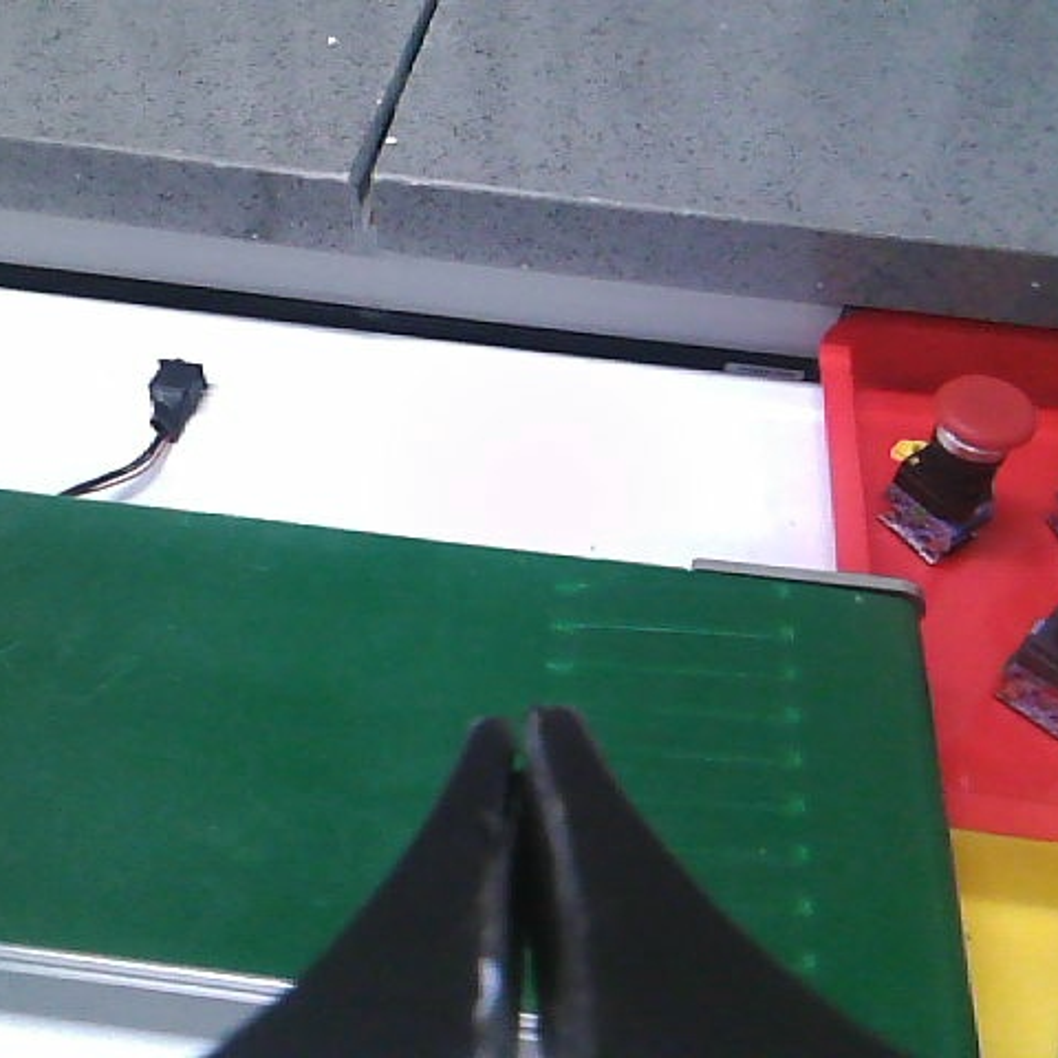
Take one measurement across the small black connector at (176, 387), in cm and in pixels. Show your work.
True size ≈ 3.5 cm
Opposite edges: (156, 428), (189, 363)
Size in pixels = √((189 − 156)² + (428 − 363)²) = 73 px
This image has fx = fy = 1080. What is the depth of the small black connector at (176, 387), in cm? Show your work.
Distance from the camera = focal length × true size ÷ size in pixels = 1080 × 3.5 ÷ 73 = 51.8 cm
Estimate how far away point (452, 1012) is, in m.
0.064
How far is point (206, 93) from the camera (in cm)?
49.6
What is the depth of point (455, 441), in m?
0.497
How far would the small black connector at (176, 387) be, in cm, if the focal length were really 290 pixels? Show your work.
Distance from the camera = focal length × true size ÷ size in pixels = 290 × 3.5 ÷ 73 = 13.9 cm
